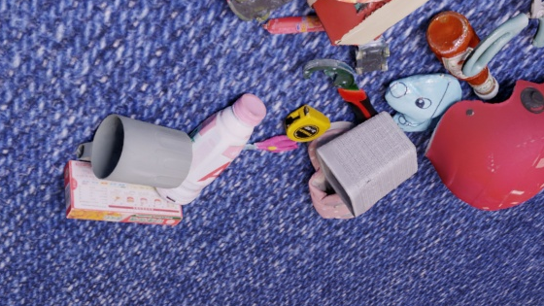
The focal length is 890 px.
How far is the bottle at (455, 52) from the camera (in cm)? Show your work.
Edge pixels: (436, 14), (491, 98)
Real size ≈ 13.2 cm
Size in pixels = √((491 − 436)² + (98 − 14)²) = 100 px
Distance = focal length × real size ÷ size in pixels = 890 × 13.2 ÷ 100 = 117.5 cm
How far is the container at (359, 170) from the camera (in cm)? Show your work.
Edge pixels: (331, 188), (403, 131)
Real size ≈ 12.7 cm
Size in pixels = √((403 − 331)² + (188 − 131)²) = 92 px
Distance = focal length × real size ÷ size in pixels = 890 × 12.7 ÷ 92 = 122.9 cm
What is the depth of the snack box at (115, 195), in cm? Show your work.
Edge pixels: (65, 199), (181, 207)
Real size ≈ 15.9 cm
Size in pixels = √((181 − 65)² + (207 − 199)²) = 116 px
Distance = focal length × real size ÷ size in pixels = 890 × 15.9 ÷ 116 = 122.0 cm
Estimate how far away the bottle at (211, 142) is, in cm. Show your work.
Edge pixels: (257, 96), (165, 197)
Real size ≈ 18.3 cm
Size in pixels = √((257 − 165)² + (197 − 96)²) = 137 px
Distance = focal length × real size ÷ size in pixels = 890 × 18.3 ÷ 137 = 118.9 cm
